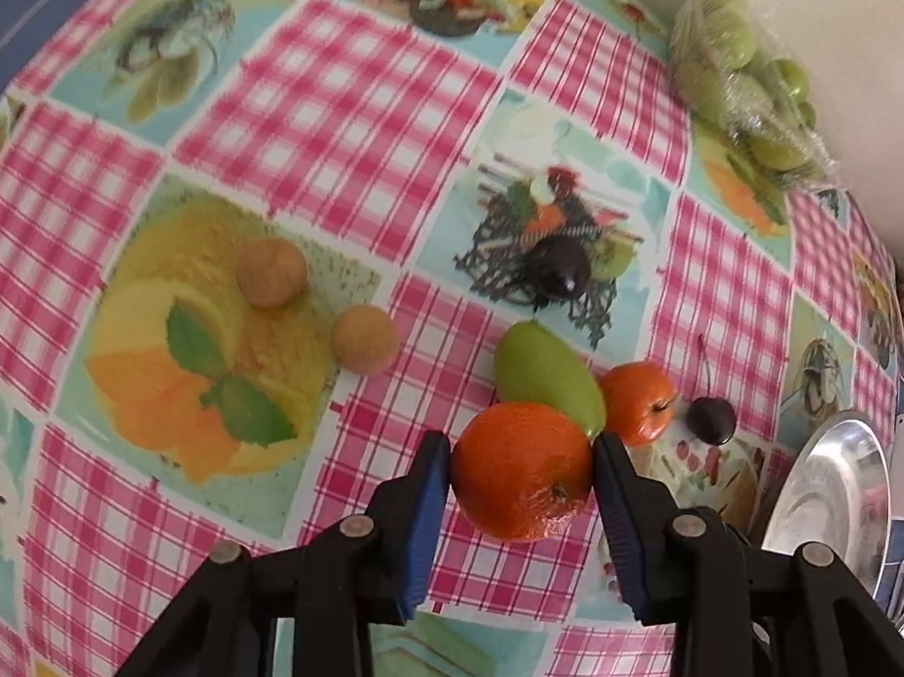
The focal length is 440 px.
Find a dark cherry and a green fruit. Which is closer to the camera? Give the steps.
Dark cherry: at (557, 266), depth ≈ 18.4 cm
Green fruit: at (537, 367), depth ≈ 16.1 cm
Comparison: 16.1 < 18.4
Answer: green fruit
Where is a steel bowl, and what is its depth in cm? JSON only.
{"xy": [834, 497], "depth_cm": 27.6}
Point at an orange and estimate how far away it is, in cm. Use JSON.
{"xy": [521, 461], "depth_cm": 10.6}
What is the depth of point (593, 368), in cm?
20.5
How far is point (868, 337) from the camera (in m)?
0.340
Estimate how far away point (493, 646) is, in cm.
15.9
